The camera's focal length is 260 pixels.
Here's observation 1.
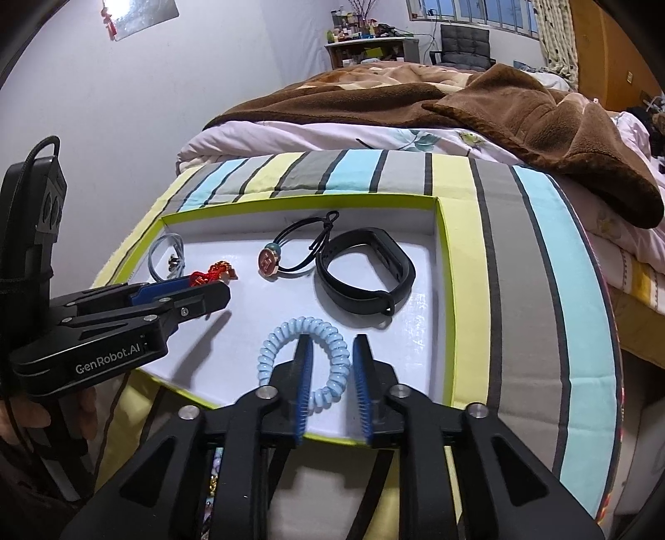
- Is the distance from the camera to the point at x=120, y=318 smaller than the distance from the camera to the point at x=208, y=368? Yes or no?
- Yes
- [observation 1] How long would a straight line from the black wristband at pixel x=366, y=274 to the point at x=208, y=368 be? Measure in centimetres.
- Approximately 12.3cm
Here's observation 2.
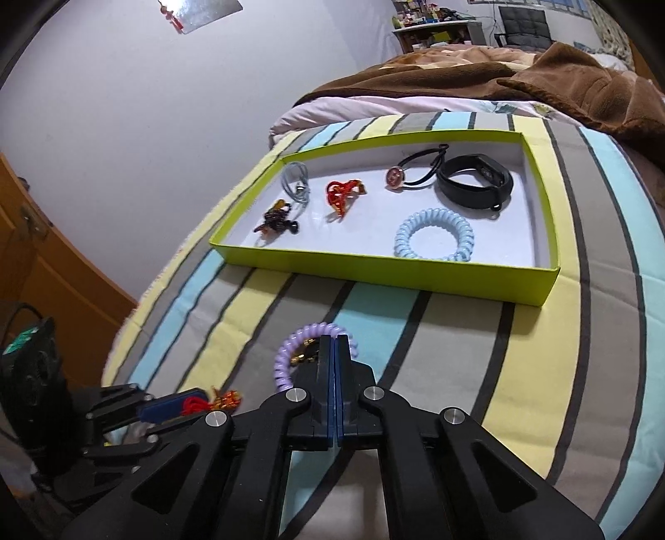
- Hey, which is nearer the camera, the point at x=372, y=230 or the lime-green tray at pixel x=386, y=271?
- The lime-green tray at pixel x=386, y=271
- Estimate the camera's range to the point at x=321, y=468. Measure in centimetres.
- Approximately 10.6cm
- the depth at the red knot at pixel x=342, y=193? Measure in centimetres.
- Approximately 21.4cm
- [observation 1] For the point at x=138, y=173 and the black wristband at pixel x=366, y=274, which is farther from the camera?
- The point at x=138, y=173
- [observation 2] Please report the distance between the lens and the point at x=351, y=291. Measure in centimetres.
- Approximately 16.8cm
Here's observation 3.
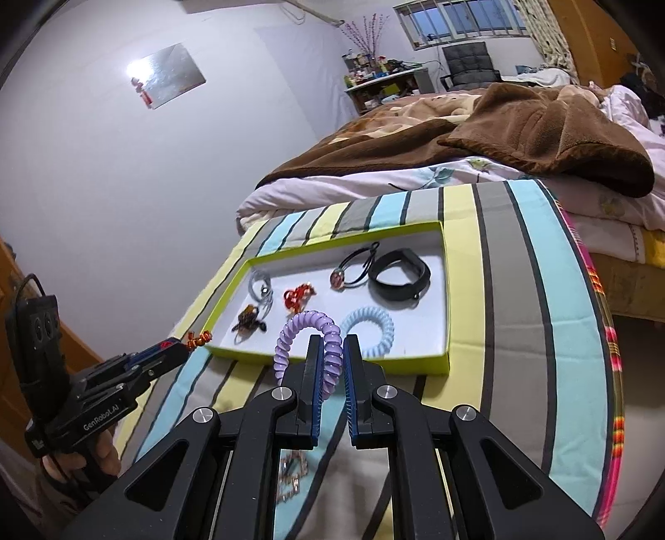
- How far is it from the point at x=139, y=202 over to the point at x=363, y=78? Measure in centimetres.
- Approximately 220.5cm
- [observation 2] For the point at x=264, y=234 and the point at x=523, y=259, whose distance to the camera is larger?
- The point at x=264, y=234
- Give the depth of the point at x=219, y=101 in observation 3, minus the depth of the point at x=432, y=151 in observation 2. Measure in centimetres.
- 95.7cm
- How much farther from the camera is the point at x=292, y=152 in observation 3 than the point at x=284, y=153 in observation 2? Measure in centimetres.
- 125.2cm
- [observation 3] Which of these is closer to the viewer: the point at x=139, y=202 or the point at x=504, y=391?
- The point at x=504, y=391
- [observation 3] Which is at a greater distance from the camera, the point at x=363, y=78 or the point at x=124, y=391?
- The point at x=363, y=78
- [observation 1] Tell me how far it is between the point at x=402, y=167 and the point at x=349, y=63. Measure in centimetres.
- Approximately 227.8cm
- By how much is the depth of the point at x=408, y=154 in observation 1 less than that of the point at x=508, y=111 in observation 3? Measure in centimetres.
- 14.9cm
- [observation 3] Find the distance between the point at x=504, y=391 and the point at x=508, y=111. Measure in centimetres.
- Approximately 63.8cm
